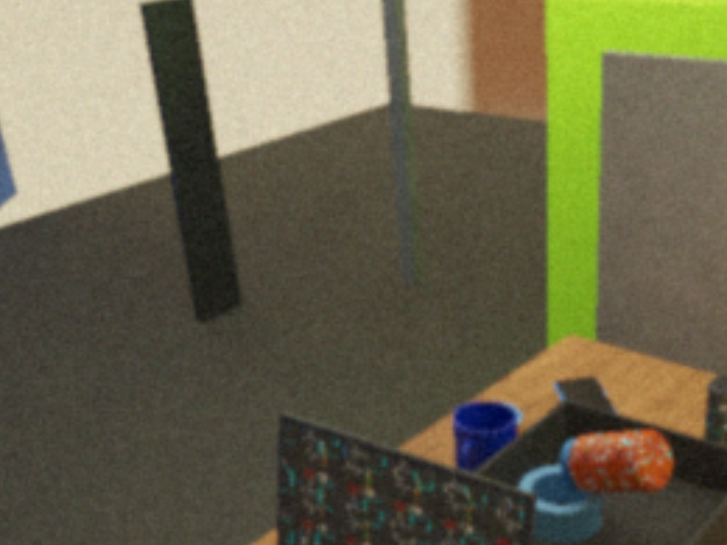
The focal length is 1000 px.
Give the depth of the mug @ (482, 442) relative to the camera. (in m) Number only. 1.35
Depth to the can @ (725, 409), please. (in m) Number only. 1.31
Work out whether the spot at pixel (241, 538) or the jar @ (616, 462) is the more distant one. spot at pixel (241, 538)
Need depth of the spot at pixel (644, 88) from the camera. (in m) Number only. 1.67
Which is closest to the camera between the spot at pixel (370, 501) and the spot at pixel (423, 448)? spot at pixel (370, 501)
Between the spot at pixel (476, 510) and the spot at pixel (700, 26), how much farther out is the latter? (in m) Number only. 1.38
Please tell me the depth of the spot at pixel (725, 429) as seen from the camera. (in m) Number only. 1.32
